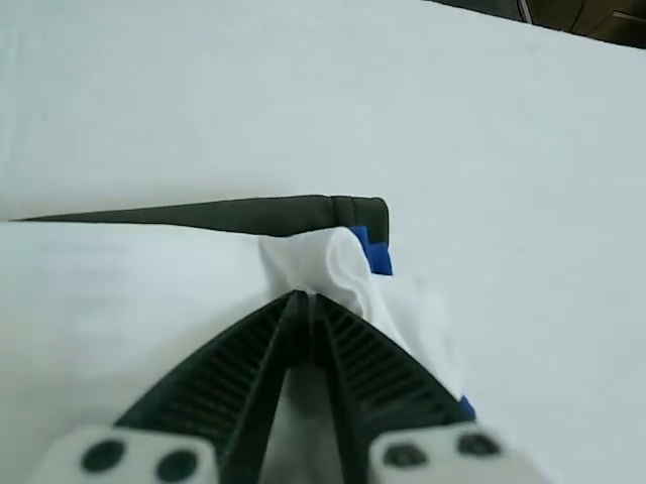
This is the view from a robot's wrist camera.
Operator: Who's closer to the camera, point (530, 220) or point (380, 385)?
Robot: point (380, 385)
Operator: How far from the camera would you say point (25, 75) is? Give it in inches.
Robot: 6.8
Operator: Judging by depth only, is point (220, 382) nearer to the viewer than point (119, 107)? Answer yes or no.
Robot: yes
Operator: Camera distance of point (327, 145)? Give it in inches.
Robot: 8.2
